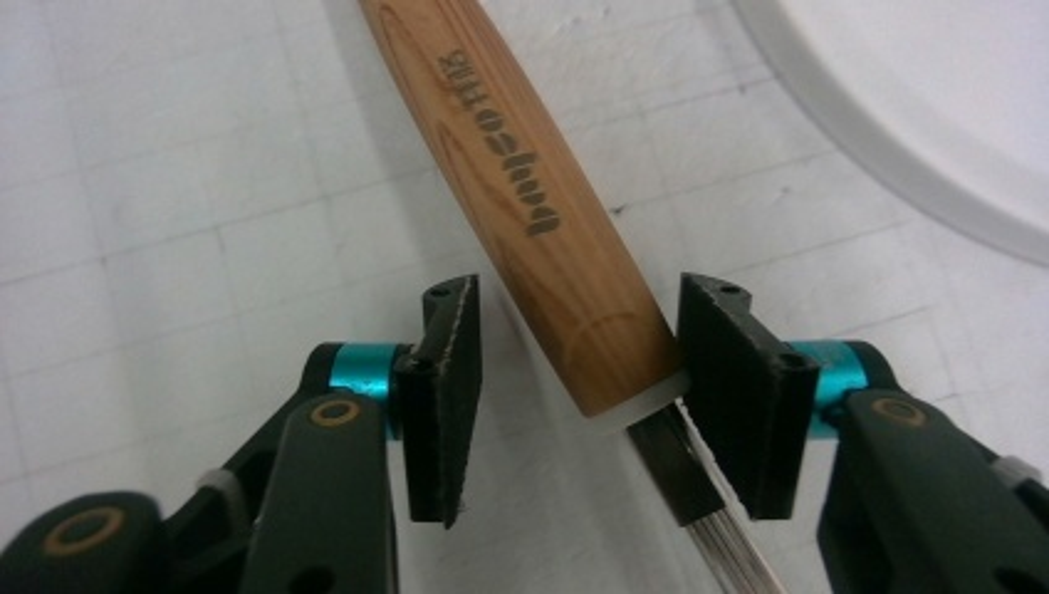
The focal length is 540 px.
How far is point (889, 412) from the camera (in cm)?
6.3
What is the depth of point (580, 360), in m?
0.085
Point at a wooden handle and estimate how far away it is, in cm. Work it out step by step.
Location: (565, 266)
Opposite edges: (474, 225), (577, 166)
Apparent span = sqrt((577 - 474)**2 + (225 - 166)**2) = 119 px
True span ~ 2.0 cm
Distance from the camera = focal length * true span / apparent span = 540 * 2.0 / 119 = 9.1 cm
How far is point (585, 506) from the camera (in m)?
0.110
